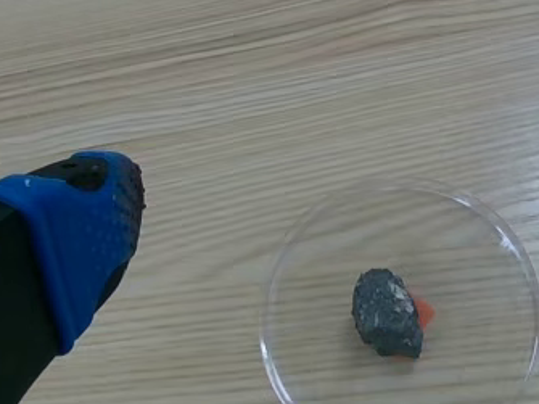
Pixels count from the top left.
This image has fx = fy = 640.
the dark stone near [385, 311] how wide
In cm, please.
1.9 cm, roughly.
how far away is the dark stone near [385, 311] from the camera in this shot
In cm, please.
Roughly 19.0 cm.
